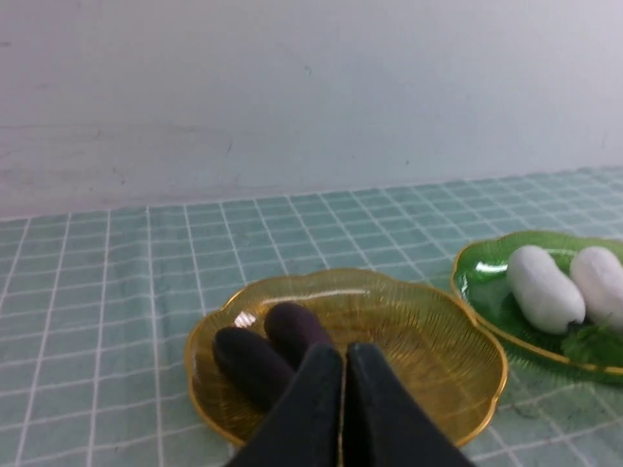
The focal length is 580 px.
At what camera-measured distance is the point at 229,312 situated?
1.679 feet

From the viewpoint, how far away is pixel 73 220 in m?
0.753

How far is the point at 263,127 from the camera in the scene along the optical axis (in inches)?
30.79

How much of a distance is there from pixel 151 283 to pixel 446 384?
321mm

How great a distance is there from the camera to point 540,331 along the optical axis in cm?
53.4

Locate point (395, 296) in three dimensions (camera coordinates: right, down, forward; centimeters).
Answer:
(8.0, 6.0, 55.2)

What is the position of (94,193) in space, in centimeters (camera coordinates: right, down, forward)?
(-27.7, -5.1, 76.3)

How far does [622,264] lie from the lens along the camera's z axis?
0.618 m

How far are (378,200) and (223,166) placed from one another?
22.1 centimetres

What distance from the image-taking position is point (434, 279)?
0.634 metres

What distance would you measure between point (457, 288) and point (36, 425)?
1.217ft

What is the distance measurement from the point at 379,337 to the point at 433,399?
87 millimetres

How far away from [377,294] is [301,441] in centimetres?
48.1

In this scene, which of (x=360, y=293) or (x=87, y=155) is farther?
(x=87, y=155)

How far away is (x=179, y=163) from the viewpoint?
2.536ft

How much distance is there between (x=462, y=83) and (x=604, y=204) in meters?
0.268

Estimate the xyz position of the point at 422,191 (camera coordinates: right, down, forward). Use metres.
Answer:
(0.165, -0.063, 0.863)

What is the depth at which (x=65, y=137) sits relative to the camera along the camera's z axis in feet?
2.347

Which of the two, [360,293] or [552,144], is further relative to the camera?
[552,144]

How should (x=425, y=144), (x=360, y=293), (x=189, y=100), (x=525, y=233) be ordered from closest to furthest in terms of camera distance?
(x=360, y=293)
(x=525, y=233)
(x=189, y=100)
(x=425, y=144)

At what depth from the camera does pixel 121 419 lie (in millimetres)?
445

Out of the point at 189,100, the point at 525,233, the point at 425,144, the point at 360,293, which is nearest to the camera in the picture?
the point at 360,293

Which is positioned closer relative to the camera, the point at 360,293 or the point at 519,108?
the point at 360,293
